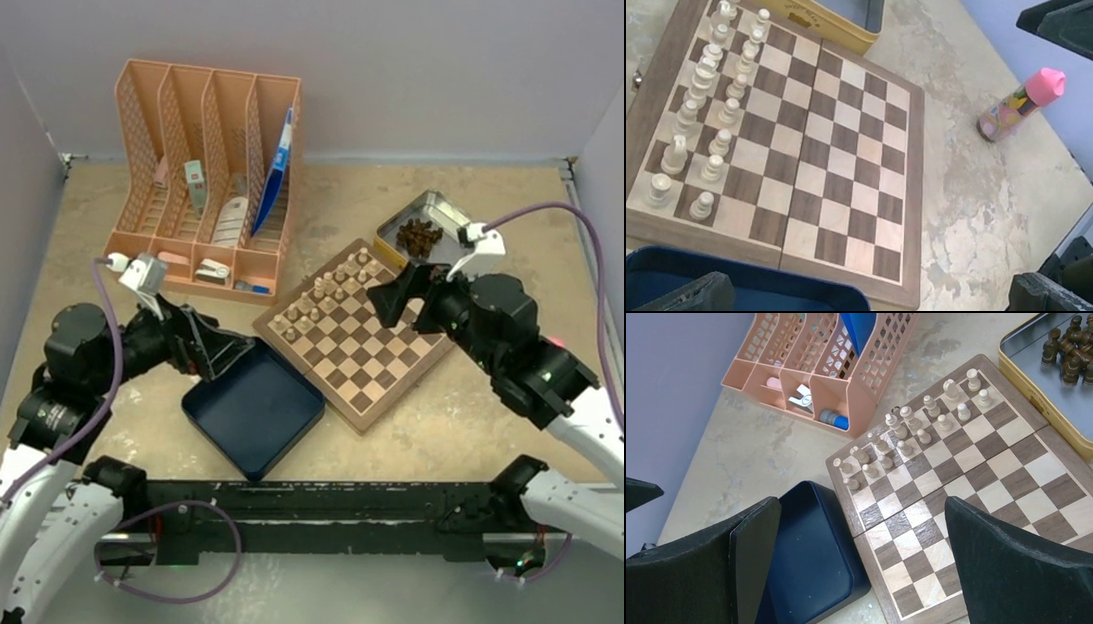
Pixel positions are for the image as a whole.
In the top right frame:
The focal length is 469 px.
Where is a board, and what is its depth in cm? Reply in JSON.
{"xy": [803, 145], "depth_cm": 45.0}
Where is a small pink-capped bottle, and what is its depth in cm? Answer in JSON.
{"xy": [1018, 103], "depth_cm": 61.3}
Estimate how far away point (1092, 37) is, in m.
0.256
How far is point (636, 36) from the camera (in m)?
0.427
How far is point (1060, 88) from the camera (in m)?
0.591
